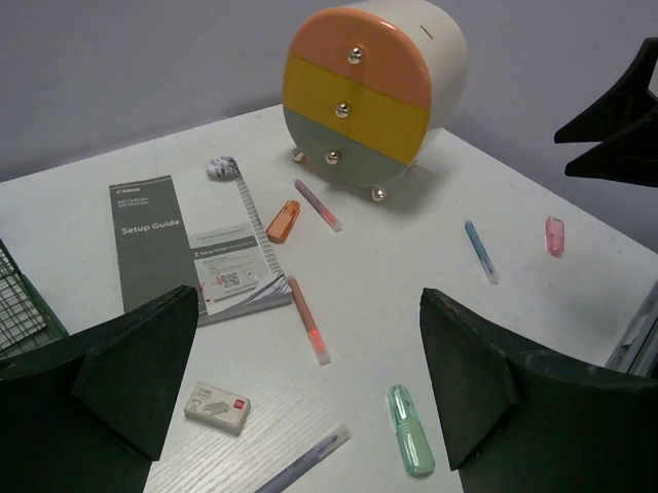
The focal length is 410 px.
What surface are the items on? They are on a white tabletop.
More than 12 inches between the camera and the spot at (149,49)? Yes.
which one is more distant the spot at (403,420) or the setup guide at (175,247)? The setup guide at (175,247).
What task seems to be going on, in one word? Tidying
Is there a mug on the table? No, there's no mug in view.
